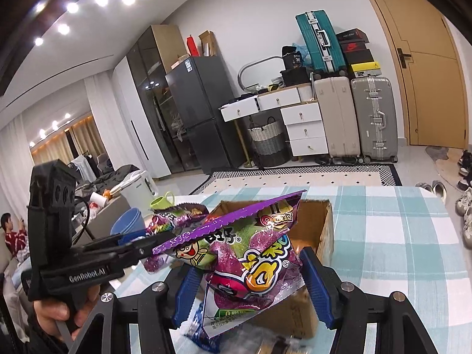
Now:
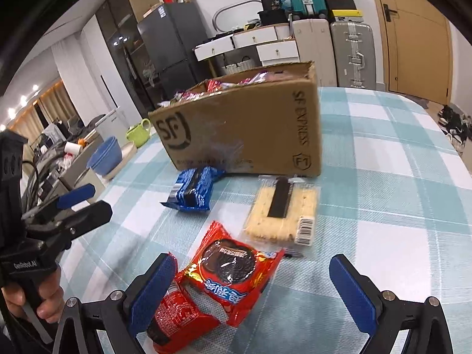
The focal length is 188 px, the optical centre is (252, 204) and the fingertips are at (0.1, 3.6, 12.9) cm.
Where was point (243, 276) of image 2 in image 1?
out of view
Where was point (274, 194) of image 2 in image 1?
out of view
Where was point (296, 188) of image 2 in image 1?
[289, 352]
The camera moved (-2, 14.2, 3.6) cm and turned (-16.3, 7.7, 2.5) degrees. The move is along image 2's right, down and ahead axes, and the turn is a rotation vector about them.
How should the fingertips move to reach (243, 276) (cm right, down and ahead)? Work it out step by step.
In image 1: out of view, so can't triangulate
Estimated depth ≈ 13.5 cm
Right of the camera ≈ -0.7 cm
Down from the camera ≈ 5.5 cm
From the fingertips = (right, down, depth) - fingertips = (-0.7, 5.5, 13.5) - (0.1, 3.6, 12.9) = (-0.8, 1.9, 0.6) cm
Between the fingers? no
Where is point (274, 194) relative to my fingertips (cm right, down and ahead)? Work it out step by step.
In image 1: out of view, so can't triangulate
Estimated depth ≈ 19.4 cm
Right of the camera = (x - centre x) · depth / focal length = (274 - 252) · 19.4 / 188 = 2.3 cm
Down from the camera = (y - centre y) · depth / focal length = (194 - 204) · 19.4 / 188 = -1.0 cm
From the fingertips = (right, down, depth) - fingertips = (2.3, -1.0, 19.4) - (0.1, 3.6, 12.9) = (2.2, -4.6, 6.5) cm
Between the fingers? no
